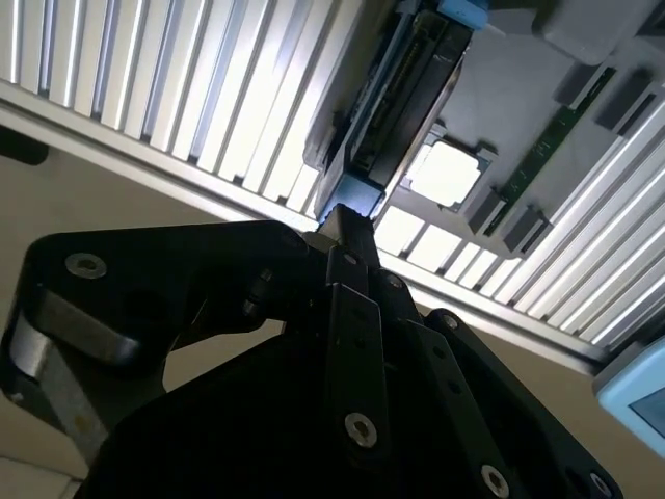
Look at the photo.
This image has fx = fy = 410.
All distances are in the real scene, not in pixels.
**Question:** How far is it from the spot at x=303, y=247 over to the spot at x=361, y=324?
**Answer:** I get 3.5 cm.

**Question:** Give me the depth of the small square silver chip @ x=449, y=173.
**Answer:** Roughly 30.7 cm from the viewpoint.

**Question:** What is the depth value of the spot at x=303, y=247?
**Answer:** It's 11.6 cm away.

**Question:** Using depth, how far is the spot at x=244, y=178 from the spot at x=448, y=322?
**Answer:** The distance is about 26.3 cm.

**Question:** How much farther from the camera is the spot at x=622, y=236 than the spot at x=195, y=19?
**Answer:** My estimate is 5.9 cm.

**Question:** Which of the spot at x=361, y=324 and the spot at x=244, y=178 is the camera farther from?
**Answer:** The spot at x=244, y=178 is more distant.

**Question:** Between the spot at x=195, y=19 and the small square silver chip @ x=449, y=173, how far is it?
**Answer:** approx 21.2 cm

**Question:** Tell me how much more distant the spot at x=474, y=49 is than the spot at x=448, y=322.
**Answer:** Something like 15.6 cm.

